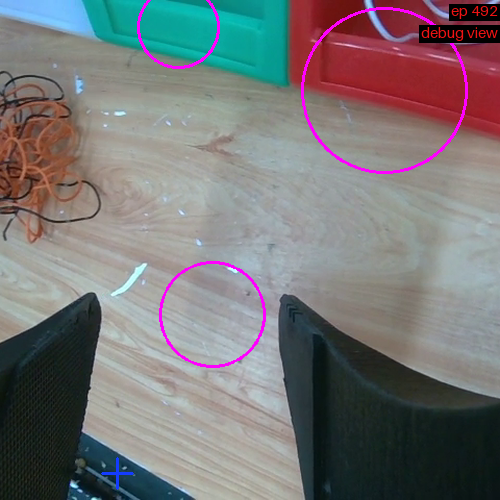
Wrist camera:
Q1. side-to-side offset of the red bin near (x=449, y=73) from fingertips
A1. right by 9.4 cm

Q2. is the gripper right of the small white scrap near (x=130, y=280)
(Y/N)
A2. Y

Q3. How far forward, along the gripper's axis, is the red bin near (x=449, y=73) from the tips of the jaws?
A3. 7.3 cm

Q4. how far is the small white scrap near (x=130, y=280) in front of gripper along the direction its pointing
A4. 8.5 cm

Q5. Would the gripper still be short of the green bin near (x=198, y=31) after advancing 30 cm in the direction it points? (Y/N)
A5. N

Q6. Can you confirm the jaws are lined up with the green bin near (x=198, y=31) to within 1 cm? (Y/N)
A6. N

